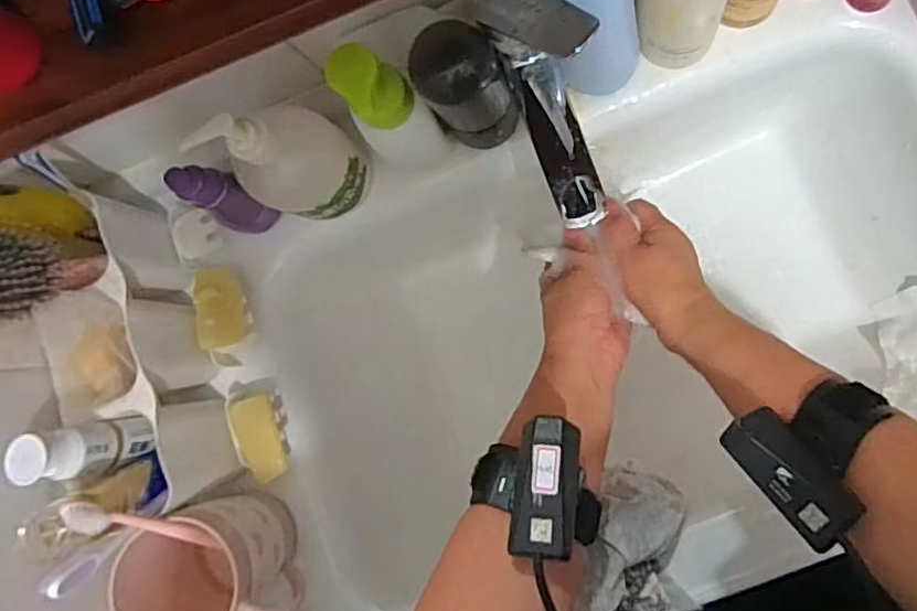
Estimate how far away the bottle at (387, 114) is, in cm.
48.9
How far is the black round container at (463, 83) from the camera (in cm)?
49.1
